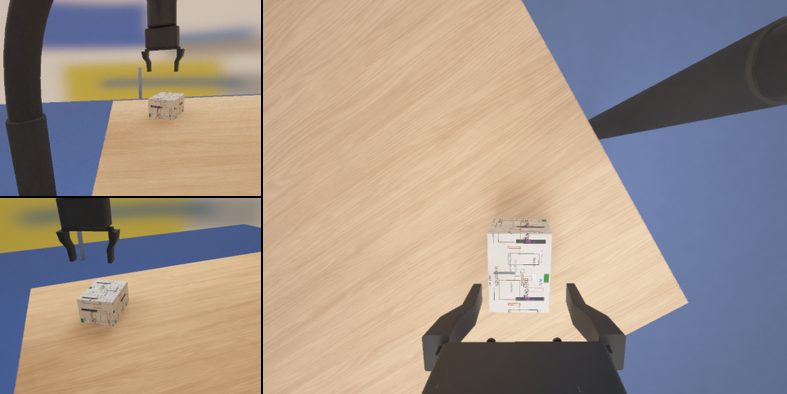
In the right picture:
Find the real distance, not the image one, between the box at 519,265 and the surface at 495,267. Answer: 2.7 cm.
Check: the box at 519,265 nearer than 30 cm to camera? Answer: Yep.
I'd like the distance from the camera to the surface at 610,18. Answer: 104.6 cm.
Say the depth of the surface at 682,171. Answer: 119.4 cm.
